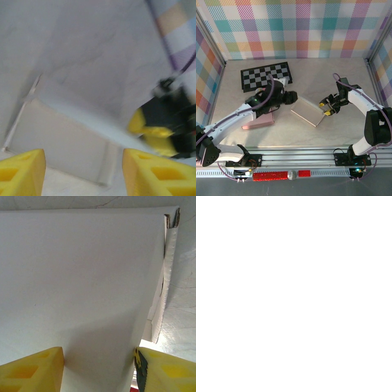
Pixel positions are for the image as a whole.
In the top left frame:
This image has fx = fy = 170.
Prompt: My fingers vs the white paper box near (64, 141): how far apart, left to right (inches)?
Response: The left-right offset of the white paper box near (64, 141) with respect to the end effector is 1.4 in to the left.

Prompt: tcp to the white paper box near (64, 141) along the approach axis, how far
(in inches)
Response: Ignoring sideways offset, the white paper box near (64, 141) is ahead of the fingertips along the tool axis by 6.9 in.

